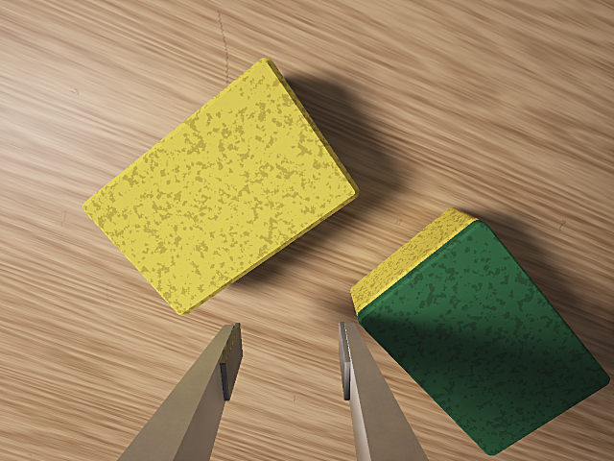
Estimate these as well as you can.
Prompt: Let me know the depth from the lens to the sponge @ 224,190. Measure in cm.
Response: Around 13.1 cm.

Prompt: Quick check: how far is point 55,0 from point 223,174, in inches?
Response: Around 4.3 in.

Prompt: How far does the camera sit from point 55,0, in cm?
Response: Around 14.4 cm.

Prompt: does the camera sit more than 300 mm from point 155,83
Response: No.

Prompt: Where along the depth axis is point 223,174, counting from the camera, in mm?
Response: Around 130 mm.

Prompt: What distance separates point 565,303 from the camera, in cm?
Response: Around 18.1 cm.

